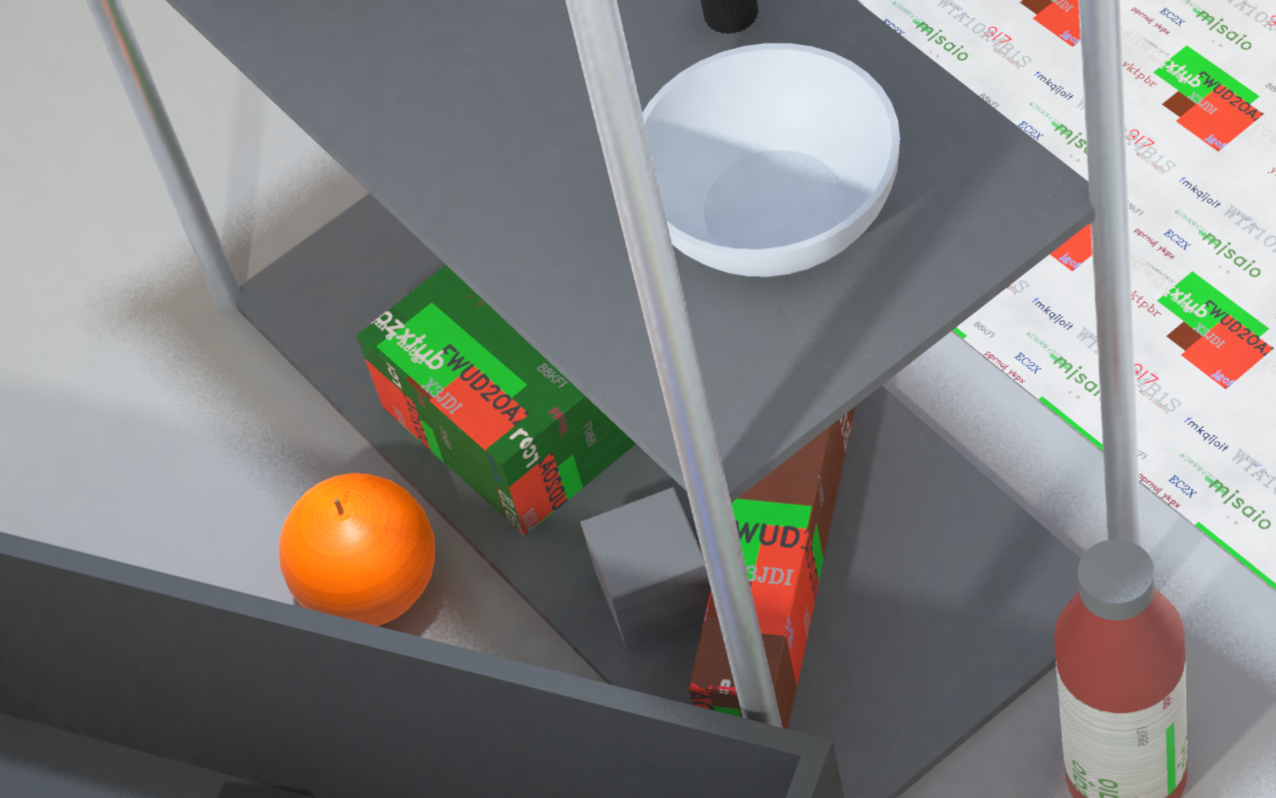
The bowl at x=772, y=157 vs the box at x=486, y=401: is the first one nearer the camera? yes
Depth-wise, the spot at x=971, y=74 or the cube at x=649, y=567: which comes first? Checking the spot at x=971, y=74 against the cube at x=649, y=567, the one with less depth is the cube at x=649, y=567.
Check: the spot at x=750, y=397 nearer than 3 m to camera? yes
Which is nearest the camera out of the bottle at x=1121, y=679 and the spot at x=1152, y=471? Of the bottle at x=1121, y=679 and the spot at x=1152, y=471, the lower depth value goes to the bottle at x=1121, y=679.
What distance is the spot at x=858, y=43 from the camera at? The spot at x=858, y=43 appears at a camera distance of 1.28 m.
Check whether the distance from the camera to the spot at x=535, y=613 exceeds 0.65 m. yes
